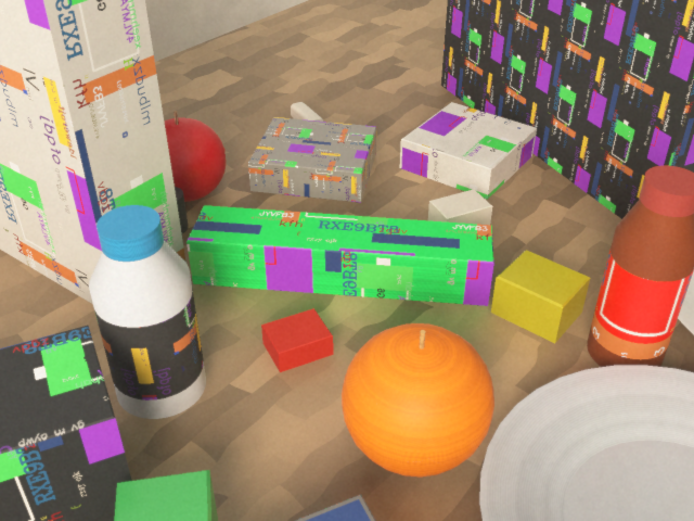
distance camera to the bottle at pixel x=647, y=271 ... 16.4 inches.
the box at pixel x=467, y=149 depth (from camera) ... 24.5 inches.
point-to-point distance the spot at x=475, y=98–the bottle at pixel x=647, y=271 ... 13.8 inches.
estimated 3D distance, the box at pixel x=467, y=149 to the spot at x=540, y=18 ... 4.6 inches.
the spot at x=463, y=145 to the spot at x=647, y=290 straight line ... 9.5 inches.
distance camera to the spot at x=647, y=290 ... 16.7 inches.
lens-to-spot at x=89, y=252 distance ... 19.0 inches.
